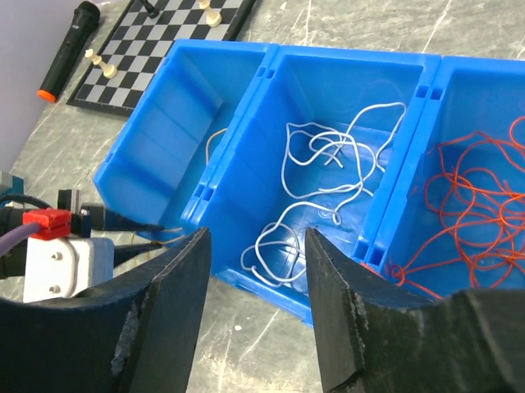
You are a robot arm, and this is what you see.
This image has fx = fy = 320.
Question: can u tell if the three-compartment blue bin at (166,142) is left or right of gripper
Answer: Looks like left.

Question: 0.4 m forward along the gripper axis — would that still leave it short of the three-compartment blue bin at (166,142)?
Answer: No

